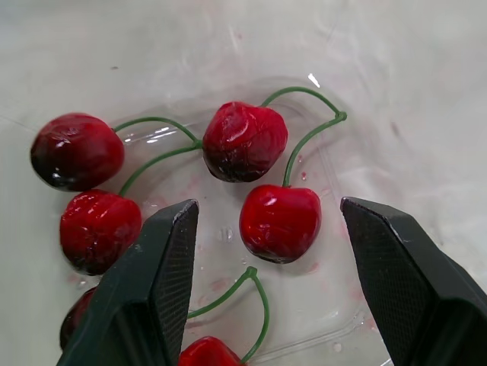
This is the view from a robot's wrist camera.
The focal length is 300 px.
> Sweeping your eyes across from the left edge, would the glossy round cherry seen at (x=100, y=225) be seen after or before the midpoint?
before
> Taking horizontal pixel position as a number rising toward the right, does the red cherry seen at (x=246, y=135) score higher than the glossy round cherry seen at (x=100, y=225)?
yes
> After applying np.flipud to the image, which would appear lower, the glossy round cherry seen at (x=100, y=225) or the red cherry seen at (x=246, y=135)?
the red cherry
